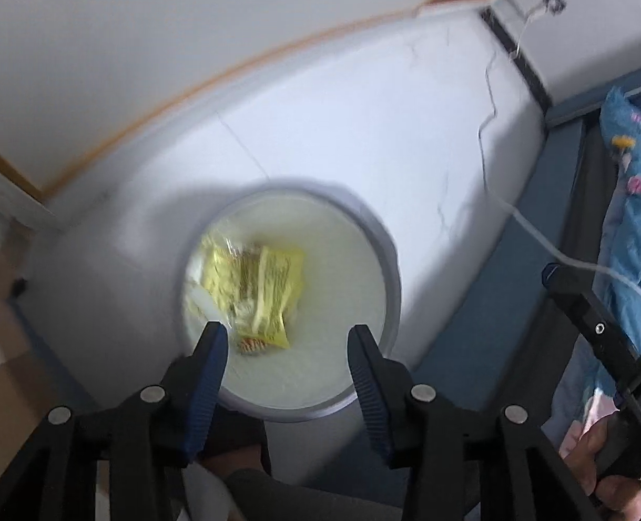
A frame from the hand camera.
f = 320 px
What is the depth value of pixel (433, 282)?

Its depth is about 0.612 metres.

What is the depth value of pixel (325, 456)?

Its depth is about 0.490 metres.

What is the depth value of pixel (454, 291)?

Its depth is about 0.637 metres.

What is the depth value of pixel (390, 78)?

Its depth is about 0.625 metres.

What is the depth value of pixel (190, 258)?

Its depth is about 0.241 metres.

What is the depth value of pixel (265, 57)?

Its depth is about 0.374 metres.

